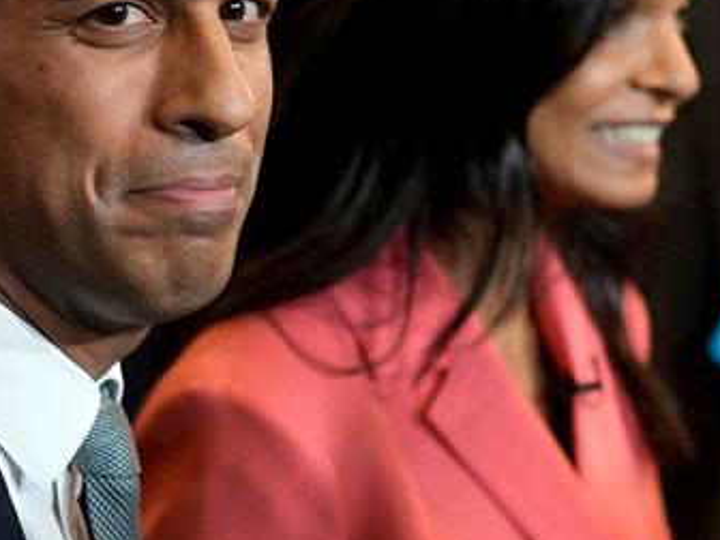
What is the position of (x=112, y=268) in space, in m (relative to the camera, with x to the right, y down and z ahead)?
(-0.16, 0.00, 3.32)

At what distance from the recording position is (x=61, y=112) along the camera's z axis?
10.8 ft

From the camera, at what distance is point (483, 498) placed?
14.6 feet

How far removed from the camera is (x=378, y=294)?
4568mm

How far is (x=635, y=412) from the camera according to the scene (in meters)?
5.13

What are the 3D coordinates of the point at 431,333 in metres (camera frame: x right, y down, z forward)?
(0.07, 0.06, 4.55)

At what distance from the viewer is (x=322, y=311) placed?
14.7 ft

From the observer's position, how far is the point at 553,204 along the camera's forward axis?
189 inches

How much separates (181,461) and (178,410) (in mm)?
60

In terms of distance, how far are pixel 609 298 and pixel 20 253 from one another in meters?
1.96

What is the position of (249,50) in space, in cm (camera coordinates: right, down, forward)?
(-8, -15, 344)

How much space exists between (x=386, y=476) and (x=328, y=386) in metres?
0.09

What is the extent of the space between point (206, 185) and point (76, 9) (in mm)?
156

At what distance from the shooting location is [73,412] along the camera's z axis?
3.46 metres

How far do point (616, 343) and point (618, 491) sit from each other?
42cm

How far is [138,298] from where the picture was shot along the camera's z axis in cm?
336

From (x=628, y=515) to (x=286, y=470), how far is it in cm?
71

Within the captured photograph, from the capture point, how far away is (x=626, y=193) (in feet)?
15.4
